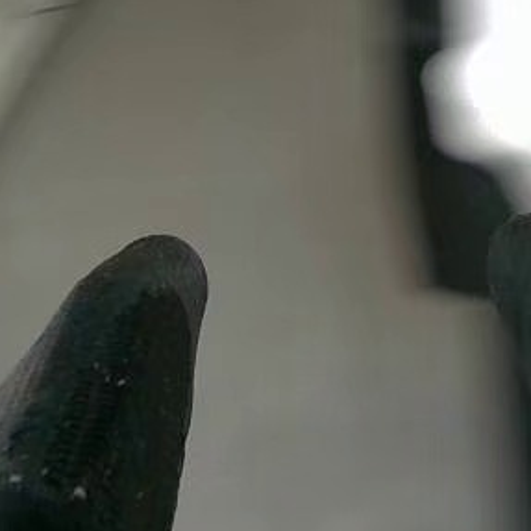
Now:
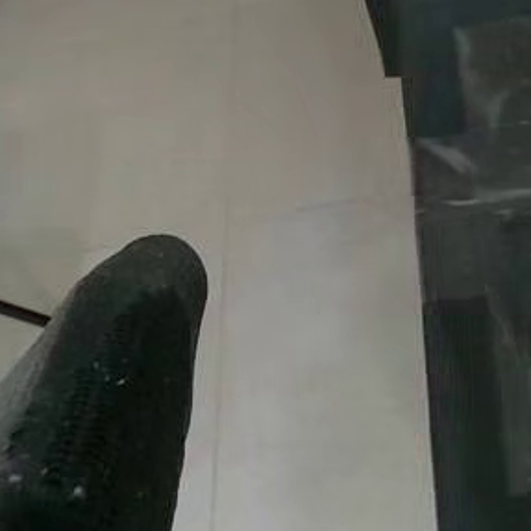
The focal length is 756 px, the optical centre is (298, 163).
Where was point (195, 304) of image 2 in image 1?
on the gripper
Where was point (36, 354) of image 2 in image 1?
on the gripper
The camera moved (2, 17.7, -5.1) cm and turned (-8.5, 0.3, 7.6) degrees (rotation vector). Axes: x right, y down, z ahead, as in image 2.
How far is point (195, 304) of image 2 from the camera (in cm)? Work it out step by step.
Match in image 1: it moves with the camera, so can't triangulate
Estimated depth ~ 9.7 cm
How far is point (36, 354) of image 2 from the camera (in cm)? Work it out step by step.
Match in image 1: it moves with the camera, so can't triangulate
Estimated depth ~ 7.6 cm
